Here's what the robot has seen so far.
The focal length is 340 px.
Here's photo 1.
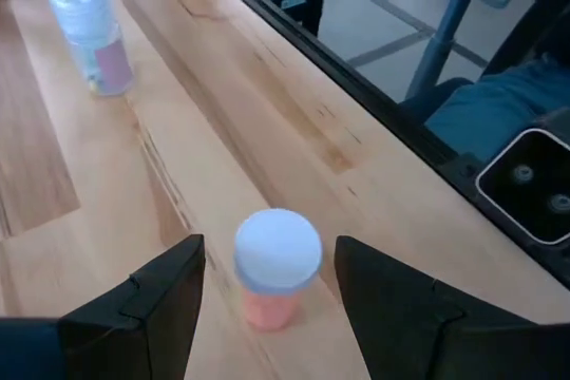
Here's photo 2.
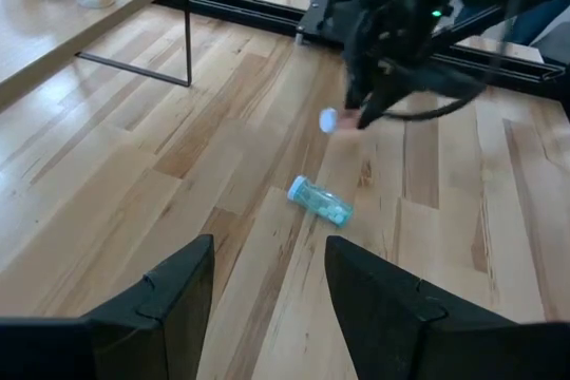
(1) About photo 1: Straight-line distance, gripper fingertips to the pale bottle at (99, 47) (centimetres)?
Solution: 17.1
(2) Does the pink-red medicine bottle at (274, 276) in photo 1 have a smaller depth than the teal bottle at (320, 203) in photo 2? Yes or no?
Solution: Yes.
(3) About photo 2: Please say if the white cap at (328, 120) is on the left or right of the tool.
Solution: right
